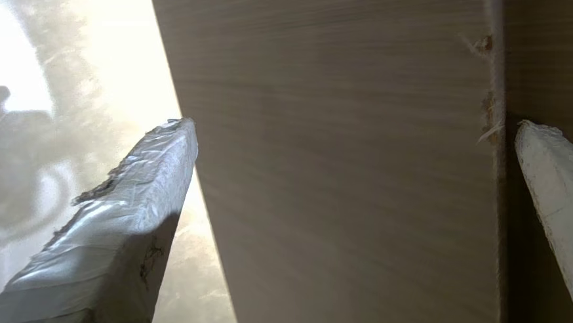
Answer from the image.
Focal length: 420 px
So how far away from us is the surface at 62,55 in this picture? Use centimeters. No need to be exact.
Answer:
41 cm.
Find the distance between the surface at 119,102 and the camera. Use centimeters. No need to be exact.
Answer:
44 cm.
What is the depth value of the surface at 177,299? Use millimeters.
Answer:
504 mm.
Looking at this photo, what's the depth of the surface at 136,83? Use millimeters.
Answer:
444 mm.
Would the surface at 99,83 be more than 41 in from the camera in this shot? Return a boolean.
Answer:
False
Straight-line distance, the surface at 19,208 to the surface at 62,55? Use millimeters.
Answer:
147 mm.
